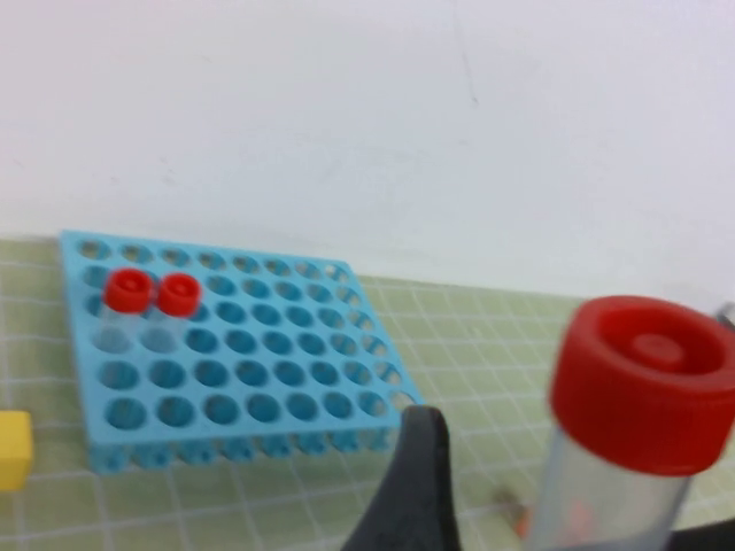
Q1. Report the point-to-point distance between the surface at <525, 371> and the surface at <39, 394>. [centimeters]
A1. 52.9

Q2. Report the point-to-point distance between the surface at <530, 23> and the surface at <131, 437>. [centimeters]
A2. 47.7

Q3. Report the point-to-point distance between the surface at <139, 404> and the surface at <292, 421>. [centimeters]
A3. 10.8

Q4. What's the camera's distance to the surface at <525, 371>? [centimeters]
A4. 82.2

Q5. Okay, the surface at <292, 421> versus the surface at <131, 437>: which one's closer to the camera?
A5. surface at <131, 437>

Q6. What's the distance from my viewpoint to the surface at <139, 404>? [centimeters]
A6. 46.5

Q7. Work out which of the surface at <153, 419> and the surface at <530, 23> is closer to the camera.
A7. surface at <153, 419>

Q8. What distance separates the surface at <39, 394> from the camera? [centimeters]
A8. 49.4

